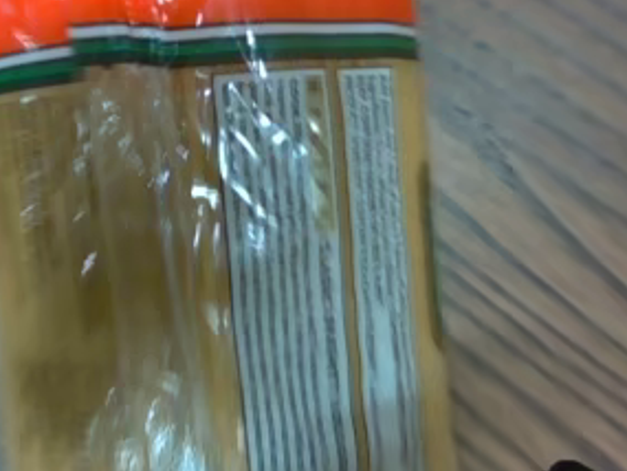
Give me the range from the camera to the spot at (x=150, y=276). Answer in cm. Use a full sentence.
From where the picture was taken, the spot at (x=150, y=276) is about 11.1 cm away.
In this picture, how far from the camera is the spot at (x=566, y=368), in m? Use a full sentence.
The spot at (x=566, y=368) lies at roughly 0.159 m from the camera.
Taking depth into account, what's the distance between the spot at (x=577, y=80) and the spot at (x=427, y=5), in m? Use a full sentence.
The 3D distance between the spot at (x=577, y=80) and the spot at (x=427, y=5) comes to 0.035 m.
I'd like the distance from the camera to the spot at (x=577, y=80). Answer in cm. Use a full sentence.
Measured from the camera, the spot at (x=577, y=80) is 15.5 cm away.
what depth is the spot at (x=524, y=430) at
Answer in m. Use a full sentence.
The spot at (x=524, y=430) is at a depth of 0.159 m.
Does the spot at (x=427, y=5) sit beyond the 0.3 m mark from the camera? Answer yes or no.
No.
